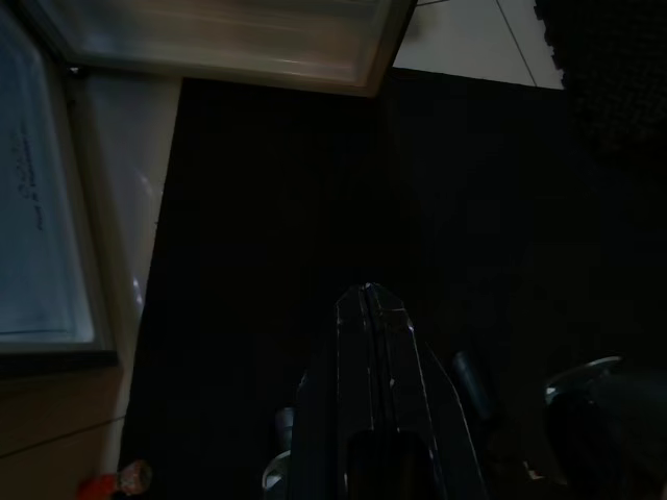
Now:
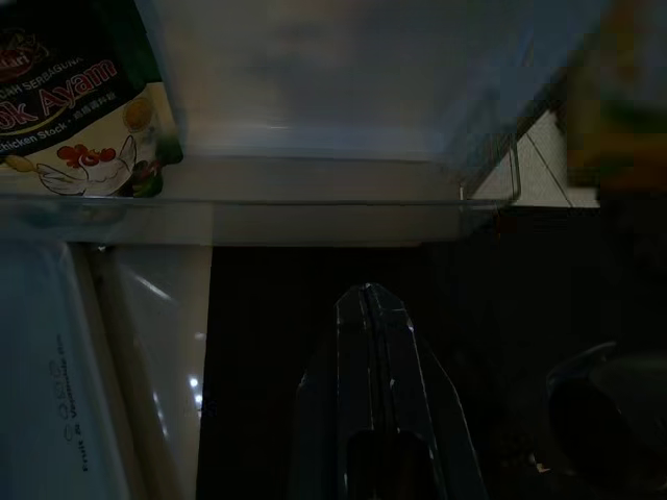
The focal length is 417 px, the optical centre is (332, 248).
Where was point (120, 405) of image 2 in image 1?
[82, 204]
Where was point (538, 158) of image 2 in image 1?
[504, 38]
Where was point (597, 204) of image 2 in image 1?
[560, 84]
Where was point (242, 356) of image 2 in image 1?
[197, 180]
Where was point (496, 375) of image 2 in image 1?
[433, 221]
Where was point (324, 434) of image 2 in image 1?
on the gripper
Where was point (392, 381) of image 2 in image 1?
on the gripper
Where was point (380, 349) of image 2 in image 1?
on the gripper
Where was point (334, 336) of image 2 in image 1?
on the gripper
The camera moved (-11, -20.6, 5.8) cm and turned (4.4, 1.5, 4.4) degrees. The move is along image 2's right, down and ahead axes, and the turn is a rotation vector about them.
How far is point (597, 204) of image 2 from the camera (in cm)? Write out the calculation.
Match in image 1: (560, 84)
Lens distortion: small
With the camera's turn undone = (560, 84) rotated by (-4.4, -1.5, -4.4) degrees = (529, 106)
Parallax in y = 106 - 204 = -98 px
Pixels from centre = 106 - 248 = -142 px
Depth = (focal length * move down - pixels from centre * move ahead) / parallax = (417 * (-20.6) - (-142) * 5.8) / (-98) = (-8590.2 - (-823.6)) / (-98) = -7766.6 / (-98) = 79.3 cm
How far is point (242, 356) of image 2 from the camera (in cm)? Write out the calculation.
Match in image 1: (197, 180)
Lens distortion: small
With the camera's turn undone = (197, 180) rotated by (-4.4, -1.5, -4.4) degrees = (182, 223)
Parallax in y = 223 - 356 = -133 px
Pixels from centre = 223 - 248 = -25 px
Depth = (focal length * move down - pixels from centre * move ahead) / parallax = (417 * (-20.6) - (-25) * 5.8) / (-133) = (-8590.2 - (-145)) / (-133) = -8445.2 / (-133) = 63.5 cm
